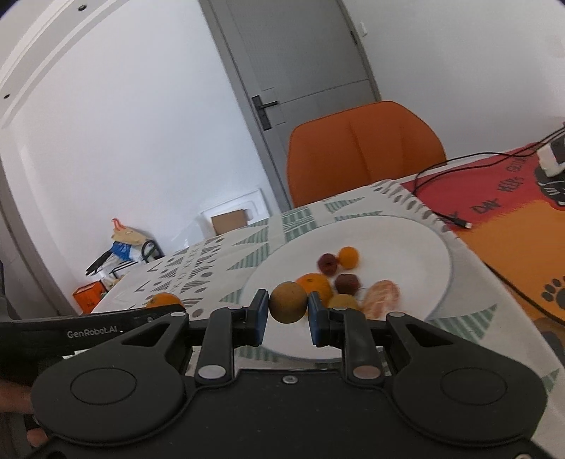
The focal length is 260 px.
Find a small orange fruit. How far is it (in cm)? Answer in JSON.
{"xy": [348, 257], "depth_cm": 28.3}
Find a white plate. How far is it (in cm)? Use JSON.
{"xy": [401, 250], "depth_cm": 26.0}
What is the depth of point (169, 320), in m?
0.082
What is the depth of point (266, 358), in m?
0.221
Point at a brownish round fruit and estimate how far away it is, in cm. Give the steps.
Pixel: (289, 298)
Edges: (286, 323), (289, 281)
Size in pixels = sqrt((289 - 286)^2 + (323 - 281)^2) = 42 px
Real size ≈ 2.1 cm
Depth = focal length * real size / size in pixels = 260 * 2.1 / 42 = 13.0 cm
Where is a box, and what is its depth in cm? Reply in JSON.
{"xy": [89, 295], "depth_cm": 189.1}
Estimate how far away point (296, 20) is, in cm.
127.9
